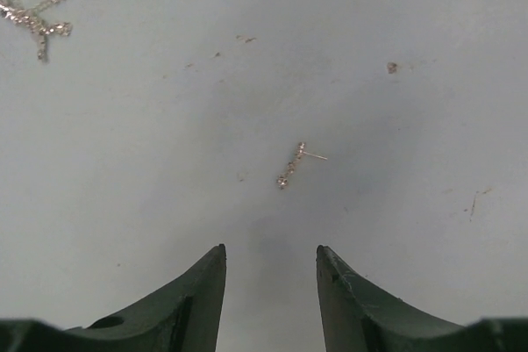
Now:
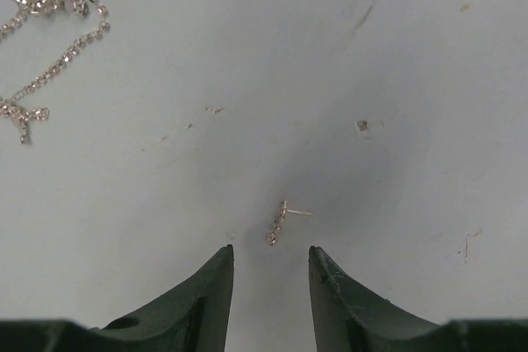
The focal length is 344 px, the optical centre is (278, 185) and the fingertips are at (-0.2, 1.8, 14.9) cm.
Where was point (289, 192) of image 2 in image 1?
[308, 133]
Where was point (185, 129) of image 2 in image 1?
[212, 57]
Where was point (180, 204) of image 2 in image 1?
[194, 140]
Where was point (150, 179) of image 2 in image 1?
[167, 110]
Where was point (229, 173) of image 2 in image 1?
[250, 108]
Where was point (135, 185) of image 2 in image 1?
[151, 116]
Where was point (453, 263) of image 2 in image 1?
[457, 221]
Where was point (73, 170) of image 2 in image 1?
[88, 95]
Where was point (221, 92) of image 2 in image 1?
[255, 20]
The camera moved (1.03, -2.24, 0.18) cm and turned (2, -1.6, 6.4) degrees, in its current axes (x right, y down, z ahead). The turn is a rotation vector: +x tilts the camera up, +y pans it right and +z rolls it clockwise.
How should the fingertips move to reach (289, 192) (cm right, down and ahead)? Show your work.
Match in image 1: (308, 133)
Lens distortion: small
Corrected for the turn = (308, 133) rotated by (-2, 1.6, -6.4) degrees = (312, 142)
Shift in y = 142 - 192 = -50 px
Pixels from centre = 142 - 185 = -43 px
Depth = (focal length * move down - pixels from centre * move ahead) / shift = (344 * (-2.24) - (-43) * 0.18) / (-50) = (-770.56 - (-7.74)) / (-50) = -762.82 / (-50) = 15.3 cm
Right of the camera = (x - centre x) * depth / focal length = (289 - 278) * 15.3 / 344 = 0.5 cm
Down from the camera = (y - centre y) * depth / focal length = (192 - 185) * 15.3 / 344 = 0.3 cm
From the fingertips = (right, down, depth) - fingertips = (0.5, 0.3, 15.3) - (-0.2, 1.8, 14.9) = (0.7, -1.5, 0.4) cm
If I closed now, would that point be between the fingertips? maybe
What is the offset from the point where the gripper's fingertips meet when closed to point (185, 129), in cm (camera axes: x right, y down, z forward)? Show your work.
Match in image 1: (212, 57)
Lens distortion: small
Corrected for the turn = (212, 57) rotated by (-2, 1.6, -6.4) degrees = (210, 79)
Shift in y = 79 - 129 = -50 px
Pixels from centre = 79 - 185 = -106 px
Depth = (focal length * move down - pixels from centre * move ahead) / shift = (344 * (-2.24) - (-106) * 0.18) / (-50) = (-770.56 - (-19.08)) / (-50) = -751.48 / (-50) = 15.0 cm
Right of the camera = (x - centre x) * depth / focal length = (185 - 278) * 15.0 / 344 = -4.1 cm
Down from the camera = (y - centre y) * depth / focal length = (129 - 185) * 15.0 / 344 = -2.4 cm
From the fingertips = (right, down, depth) - fingertips = (-4.1, -2.4, 15.0) - (-0.2, 1.8, 14.9) = (-3.9, -4.2, 0.1) cm
If I closed now, would that point be between the fingertips? no
